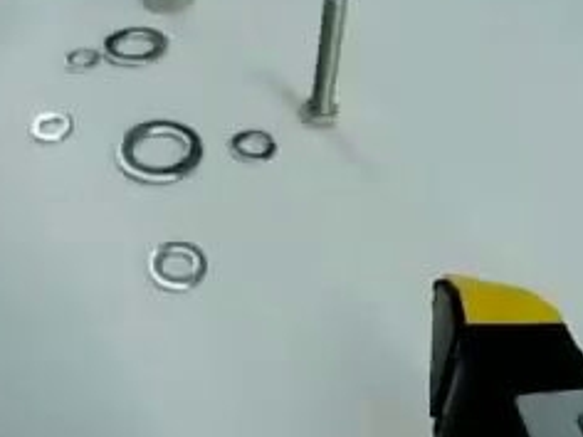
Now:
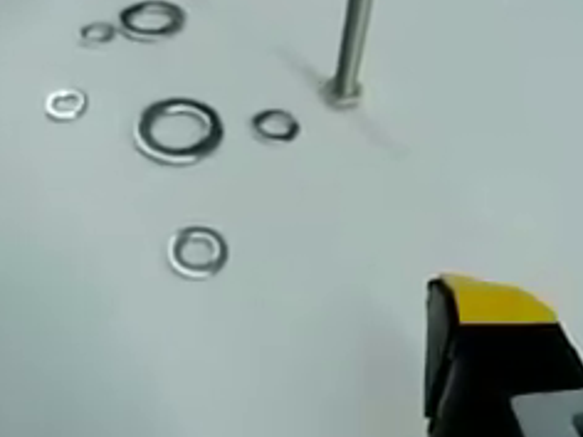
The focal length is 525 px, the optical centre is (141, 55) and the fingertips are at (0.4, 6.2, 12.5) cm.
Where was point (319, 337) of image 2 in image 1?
[298, 344]
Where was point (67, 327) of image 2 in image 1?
[57, 337]
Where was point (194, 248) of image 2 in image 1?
[174, 262]
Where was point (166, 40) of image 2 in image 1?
[149, 65]
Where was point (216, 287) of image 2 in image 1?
[197, 300]
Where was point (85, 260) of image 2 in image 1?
[72, 274]
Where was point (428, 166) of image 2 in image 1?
[403, 181]
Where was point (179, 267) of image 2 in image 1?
[160, 280]
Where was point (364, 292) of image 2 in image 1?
[348, 305]
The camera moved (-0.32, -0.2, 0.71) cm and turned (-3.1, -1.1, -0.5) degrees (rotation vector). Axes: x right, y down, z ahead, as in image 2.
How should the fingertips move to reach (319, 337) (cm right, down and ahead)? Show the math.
Match in image 1: (298, 344)
Lens distortion: too large to triangulate
Estimated depth: about 13.1 cm
Right of the camera: about 5.2 cm
Down from the camera: about 8.2 cm
Offset = (right, down, depth) - fingertips = (5.2, 8.2, 13.1) - (0.4, 6.2, 12.5) = (4.8, 2.0, 0.6) cm
Would closing now pinch that exact spot? no
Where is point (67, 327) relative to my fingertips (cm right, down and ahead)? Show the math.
Match in image 1: (57, 337)
Lens distortion: too large to triangulate
Estimated depth: about 14.1 cm
Right of the camera: about -2.2 cm
Down from the camera: about 8.2 cm
Offset = (right, down, depth) - fingertips = (-2.2, 8.2, 14.1) - (0.4, 6.2, 12.5) = (-2.6, 2.0, 1.6) cm
Would closing now pinch that exact spot? no
